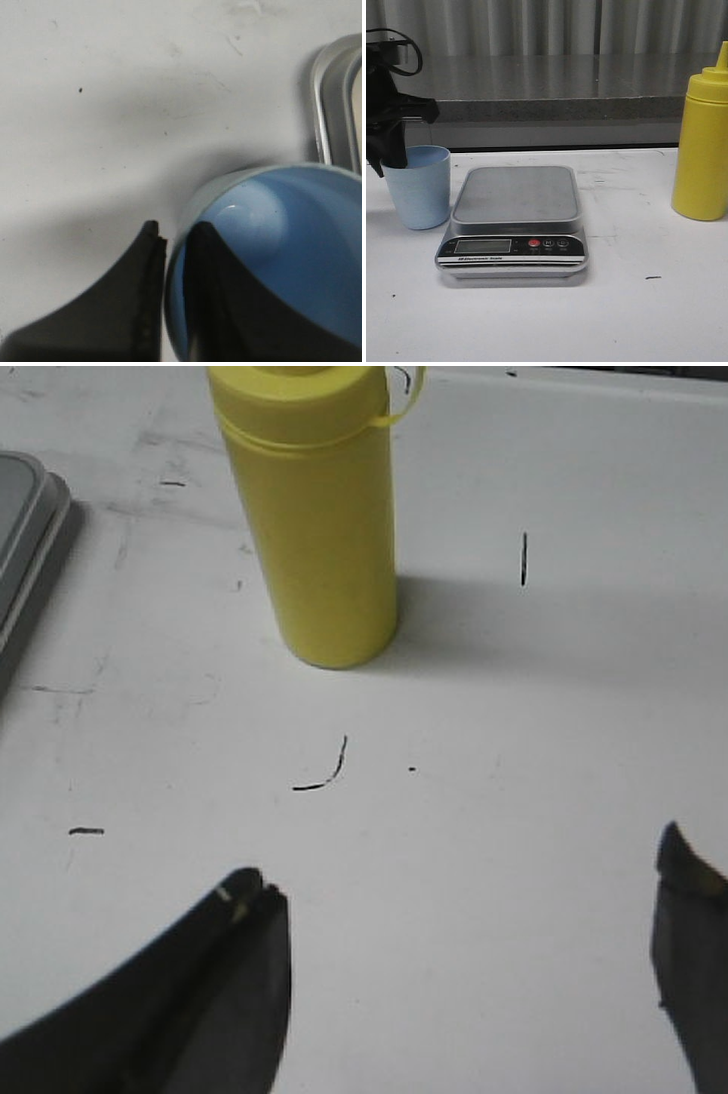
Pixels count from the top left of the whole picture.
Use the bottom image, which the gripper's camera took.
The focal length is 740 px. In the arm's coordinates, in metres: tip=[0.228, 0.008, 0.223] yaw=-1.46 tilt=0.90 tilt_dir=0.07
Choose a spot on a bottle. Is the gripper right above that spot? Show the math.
Bottle: at (312, 518)
Where the gripper would land: (451, 1067)
Error right in the picture ≈ -0.052 m
Error up in the picture ≈ 0.179 m
Picture right, in the arm's axes = (cos(yaw), sin(yaw)) = (cos(-1.46), sin(-1.46)) = (0.111, -0.994)
Picture up, in the arm's axes = (-sin(yaw), cos(yaw)) = (0.994, 0.111)
Move = error right · picture right + error up · picture up = -0.052 · (0.111, -0.994) + 0.179 · (0.994, 0.111) = (0.172, 0.072) m
Goal = tip + move = (0.228, 0.008) + (0.172, 0.072) = (0.400, 0.080) m
Distance to move = √(0.172² + 0.072²) = 0.186 m
Lined up (within 0.02 m)? 0.186 ≥ 0.02, so no
